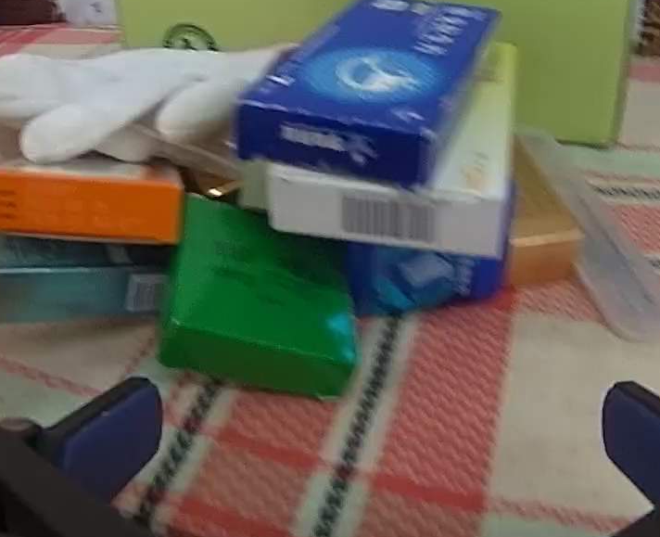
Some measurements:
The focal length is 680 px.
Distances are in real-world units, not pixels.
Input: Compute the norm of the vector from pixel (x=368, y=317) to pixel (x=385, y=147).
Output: ~8.8cm
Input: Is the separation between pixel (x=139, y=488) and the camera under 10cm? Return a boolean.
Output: false
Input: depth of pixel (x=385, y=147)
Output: ~17.6cm
